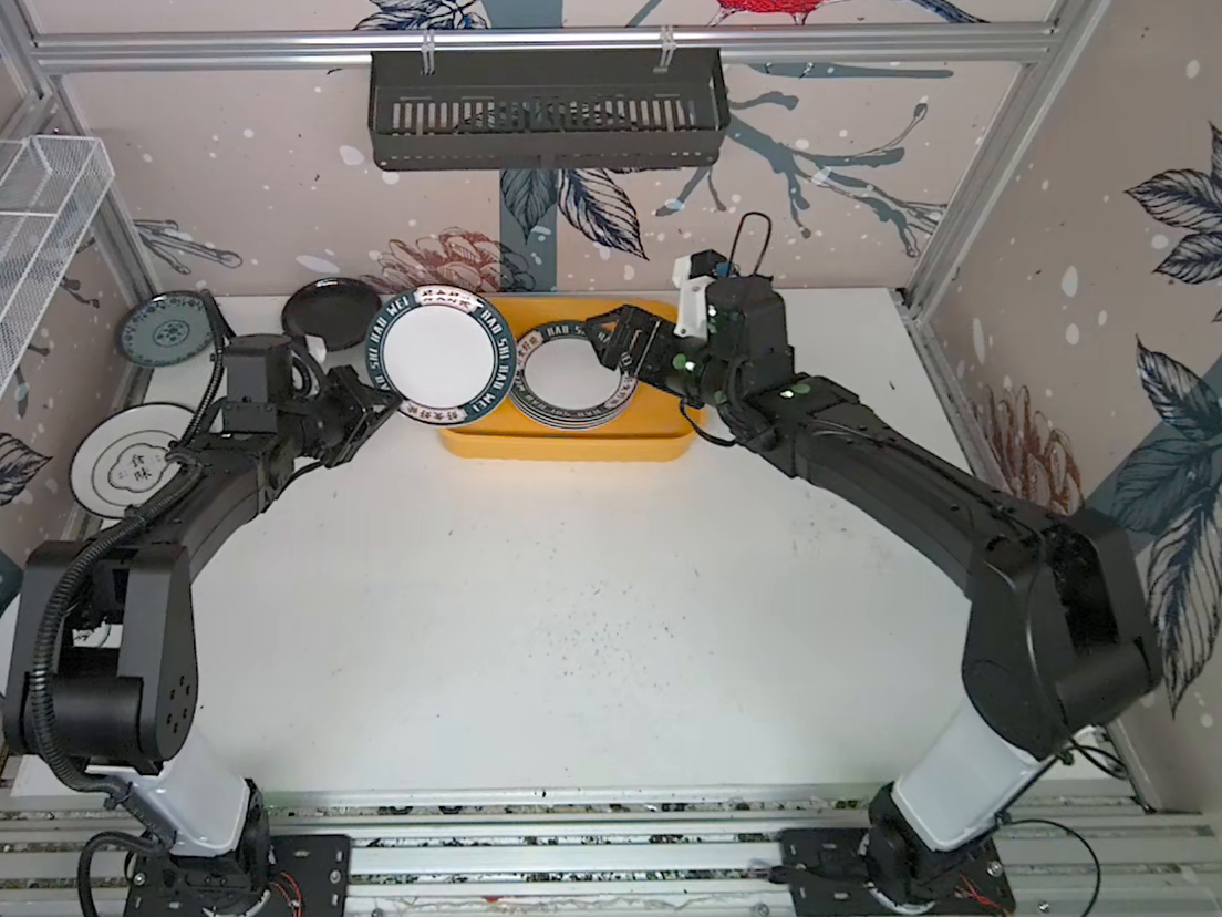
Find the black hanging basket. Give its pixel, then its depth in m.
(477, 116), 1.067 m
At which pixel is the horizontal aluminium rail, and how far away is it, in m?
(708, 48), 0.918 m
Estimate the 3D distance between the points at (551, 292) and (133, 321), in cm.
63.3
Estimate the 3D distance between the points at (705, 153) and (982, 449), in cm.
59.2
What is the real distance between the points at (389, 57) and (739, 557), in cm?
71.4
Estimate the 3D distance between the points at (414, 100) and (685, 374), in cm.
46.6
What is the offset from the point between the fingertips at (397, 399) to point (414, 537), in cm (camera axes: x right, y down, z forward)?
1.3, 17.0, 5.7
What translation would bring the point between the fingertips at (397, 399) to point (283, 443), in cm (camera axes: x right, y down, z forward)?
-7.9, 3.3, -19.6
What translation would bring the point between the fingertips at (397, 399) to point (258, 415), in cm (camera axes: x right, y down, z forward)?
-10.5, 0.8, -18.7
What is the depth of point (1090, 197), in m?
0.87
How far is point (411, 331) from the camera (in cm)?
96.1
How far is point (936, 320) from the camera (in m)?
1.26
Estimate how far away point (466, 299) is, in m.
0.98
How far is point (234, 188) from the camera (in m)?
1.11
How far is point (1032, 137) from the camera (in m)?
1.01
